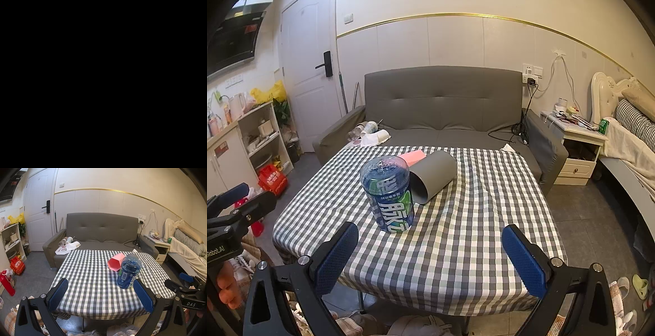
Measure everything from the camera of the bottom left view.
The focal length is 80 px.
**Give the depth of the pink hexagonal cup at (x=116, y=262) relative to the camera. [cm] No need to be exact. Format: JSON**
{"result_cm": 35}

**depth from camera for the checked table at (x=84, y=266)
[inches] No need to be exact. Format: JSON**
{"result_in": 15}

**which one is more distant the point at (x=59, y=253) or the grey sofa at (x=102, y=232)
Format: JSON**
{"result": "grey sofa at (x=102, y=232)"}

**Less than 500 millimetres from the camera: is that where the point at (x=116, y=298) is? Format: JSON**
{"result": true}

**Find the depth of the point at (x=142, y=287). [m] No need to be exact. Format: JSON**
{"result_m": 0.08}

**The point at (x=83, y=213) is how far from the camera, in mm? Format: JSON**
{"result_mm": 1065}

